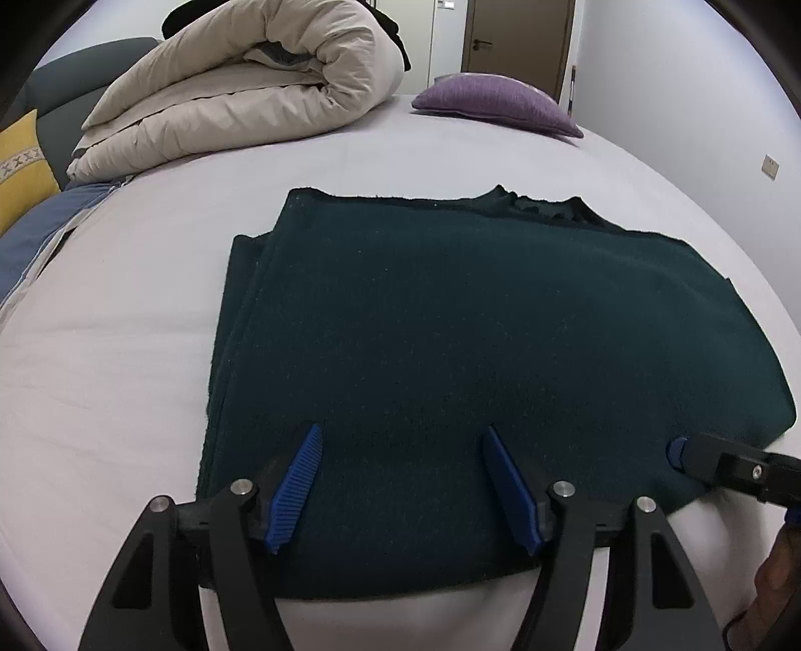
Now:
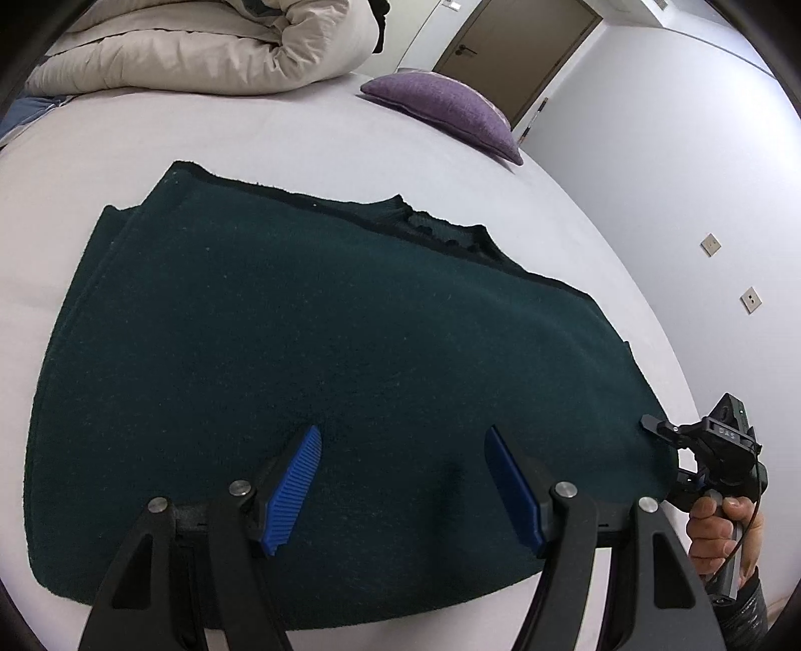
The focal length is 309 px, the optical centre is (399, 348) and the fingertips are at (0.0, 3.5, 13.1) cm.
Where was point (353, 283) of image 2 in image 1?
[497, 261]
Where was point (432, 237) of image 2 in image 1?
[540, 215]
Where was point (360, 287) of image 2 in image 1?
[506, 262]
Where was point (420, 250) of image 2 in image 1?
[537, 226]
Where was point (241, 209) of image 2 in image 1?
[374, 217]
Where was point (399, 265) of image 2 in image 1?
[528, 240]
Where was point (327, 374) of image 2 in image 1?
[502, 340]
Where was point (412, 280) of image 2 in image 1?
[543, 251]
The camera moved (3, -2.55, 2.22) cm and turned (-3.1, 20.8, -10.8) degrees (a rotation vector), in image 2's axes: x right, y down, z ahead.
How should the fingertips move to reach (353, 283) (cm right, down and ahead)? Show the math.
In image 1: (497, 261)
Lens distortion: too large to triangulate
Depth ≈ 16.6 cm
Right of the camera = (x - centre x) × depth / focal length = (353 - 399) × 16.6 / 309 = -2.5 cm
Down from the camera = (y - centre y) × depth / focal length = (283 - 348) × 16.6 / 309 = -3.5 cm
Offset = (right, down, depth) - fingertips = (-2.5, -3.5, 16.6) - (0.0, 3.5, 13.1) = (-2.5, -7.0, 3.5) cm
Between the fingers? no
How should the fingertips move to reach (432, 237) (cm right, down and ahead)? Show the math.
In image 1: (540, 215)
Lens distortion: too large to triangulate
Depth ≈ 24.4 cm
Right of the camera ≈ 2.7 cm
Down from the camera ≈ -9.2 cm
Offset = (right, down, depth) - fingertips = (2.7, -9.2, 24.4) - (0.0, 3.5, 13.1) = (2.7, -12.7, 11.3) cm
Between the fingers? no
